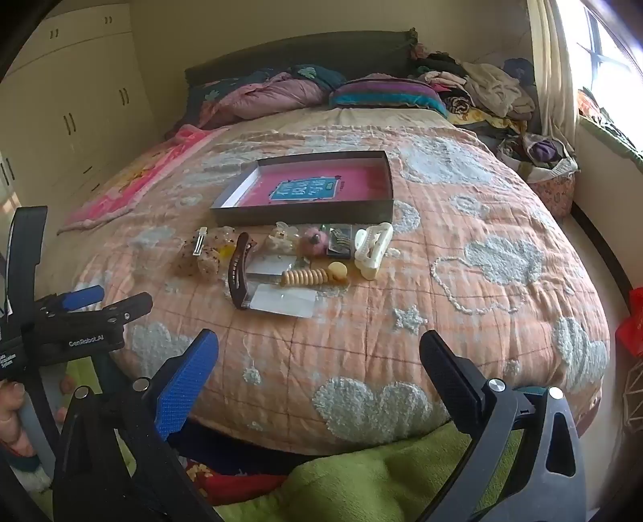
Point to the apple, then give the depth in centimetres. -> I can't tell, because I don't see any apple.
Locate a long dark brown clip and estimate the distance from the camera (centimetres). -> (237, 271), 30 cm
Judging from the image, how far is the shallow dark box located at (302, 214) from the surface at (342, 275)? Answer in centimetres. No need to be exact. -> 13 cm
